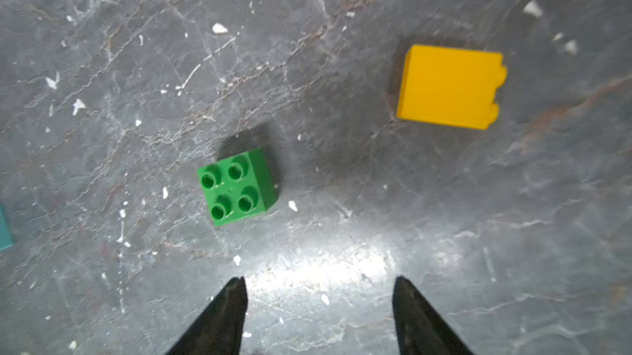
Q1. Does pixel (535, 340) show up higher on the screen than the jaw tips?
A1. no

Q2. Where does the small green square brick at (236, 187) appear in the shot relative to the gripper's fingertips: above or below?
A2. above

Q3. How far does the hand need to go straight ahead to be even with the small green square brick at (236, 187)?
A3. 4.2 centimeters

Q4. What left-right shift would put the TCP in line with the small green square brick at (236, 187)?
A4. left 4.5 centimeters

